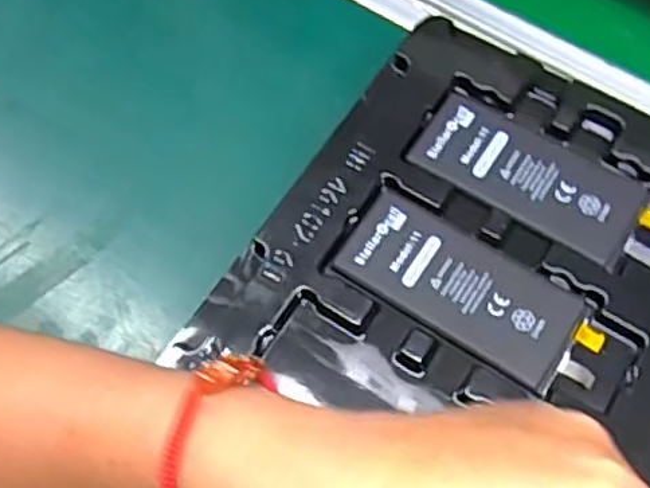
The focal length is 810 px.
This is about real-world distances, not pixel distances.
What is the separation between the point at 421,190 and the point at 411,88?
0.172 ft

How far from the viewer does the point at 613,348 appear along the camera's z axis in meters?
0.321

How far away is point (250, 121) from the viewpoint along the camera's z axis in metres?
0.429

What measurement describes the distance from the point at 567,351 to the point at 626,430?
36mm

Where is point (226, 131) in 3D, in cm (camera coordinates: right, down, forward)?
(-5.3, -6.0, 42.8)

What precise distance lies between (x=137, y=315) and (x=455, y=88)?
18.5 cm

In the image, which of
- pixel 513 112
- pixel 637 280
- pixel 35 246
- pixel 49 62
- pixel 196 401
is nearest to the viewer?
pixel 196 401

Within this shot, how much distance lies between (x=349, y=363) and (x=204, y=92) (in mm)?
189

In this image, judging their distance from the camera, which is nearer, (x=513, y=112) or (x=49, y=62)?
(x=513, y=112)

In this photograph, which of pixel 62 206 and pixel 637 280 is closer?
pixel 637 280

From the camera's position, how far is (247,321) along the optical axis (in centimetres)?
33.0

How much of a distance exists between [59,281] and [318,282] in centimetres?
14.0

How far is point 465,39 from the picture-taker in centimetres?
37.8

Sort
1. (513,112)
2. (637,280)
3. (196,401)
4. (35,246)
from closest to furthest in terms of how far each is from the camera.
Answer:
(196,401)
(637,280)
(513,112)
(35,246)

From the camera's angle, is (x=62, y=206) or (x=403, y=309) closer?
(x=403, y=309)

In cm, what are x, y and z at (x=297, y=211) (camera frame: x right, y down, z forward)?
(-1.2, -1.4, 34.6)

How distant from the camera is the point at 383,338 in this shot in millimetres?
326

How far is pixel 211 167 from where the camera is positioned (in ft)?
1.375

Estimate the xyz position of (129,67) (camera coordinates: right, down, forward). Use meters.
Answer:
(-0.109, -0.099, 0.446)

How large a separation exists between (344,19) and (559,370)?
23.6 cm

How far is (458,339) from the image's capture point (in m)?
0.324

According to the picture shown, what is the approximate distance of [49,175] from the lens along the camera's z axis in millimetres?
421

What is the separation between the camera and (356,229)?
343 millimetres
